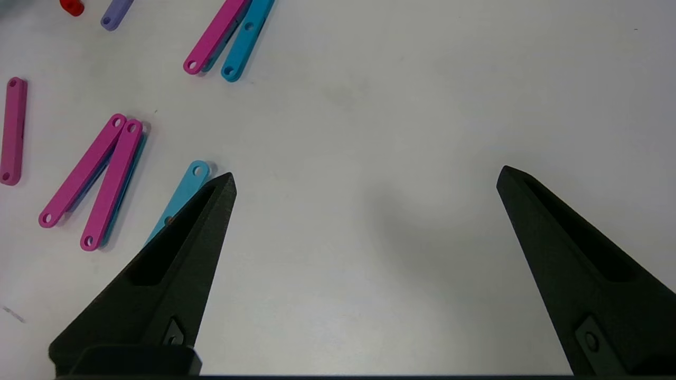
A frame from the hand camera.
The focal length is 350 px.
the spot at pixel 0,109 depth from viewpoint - 38.8 centimetres.
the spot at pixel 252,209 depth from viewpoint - 29.6 centimetres.
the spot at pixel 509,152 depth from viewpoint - 26.6 centimetres.
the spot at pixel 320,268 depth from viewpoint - 27.2 centimetres.
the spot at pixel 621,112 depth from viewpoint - 25.7 centimetres.
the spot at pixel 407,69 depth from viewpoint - 30.0 centimetres.
